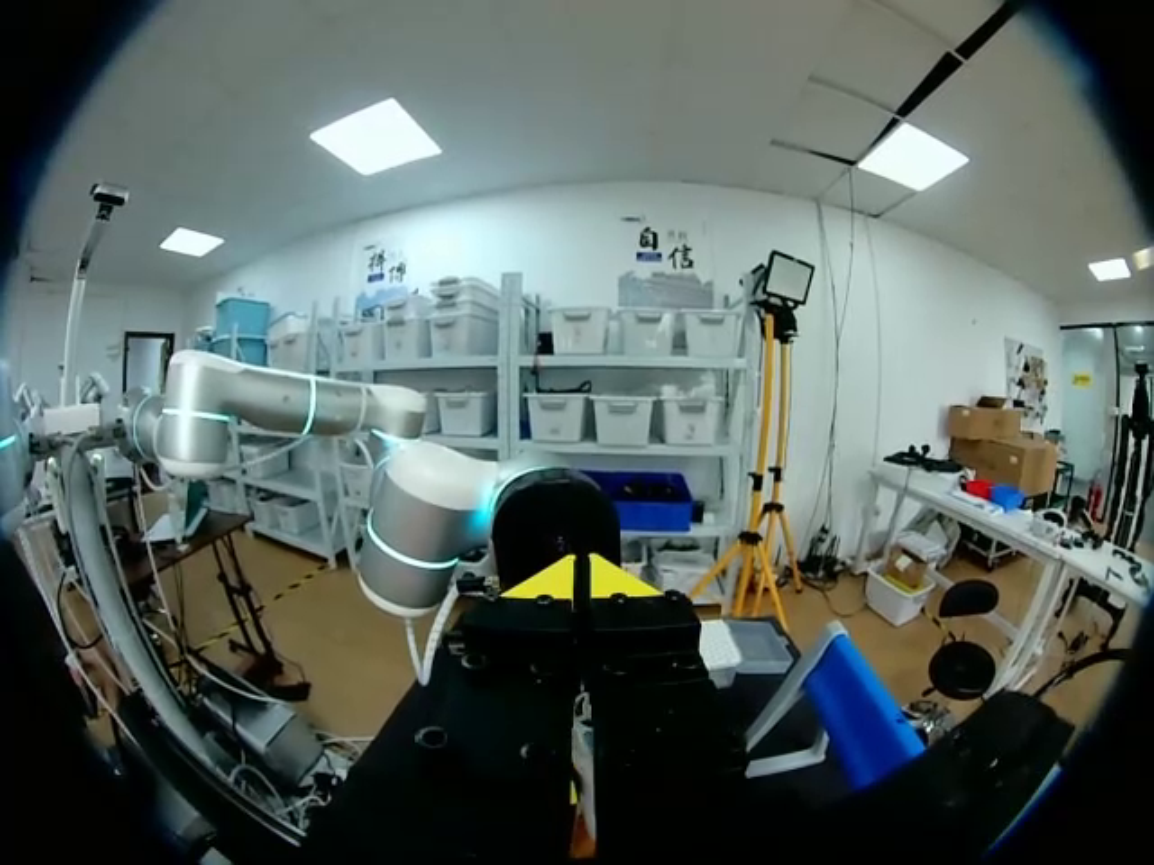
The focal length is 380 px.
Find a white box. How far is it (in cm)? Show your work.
Location: (622, 418)
Edge pixels: (596, 419), (650, 421)
Size in the image = √((650 - 596)² + (421 - 419)²) = 54 px
Physical size ≈ 24.7 cm
Distance = focal length · physical size / size in the image = 380 · 24.7 / 54 = 173.8 cm
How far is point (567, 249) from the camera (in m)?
2.263
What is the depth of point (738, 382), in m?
2.020
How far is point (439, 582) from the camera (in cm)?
32.2
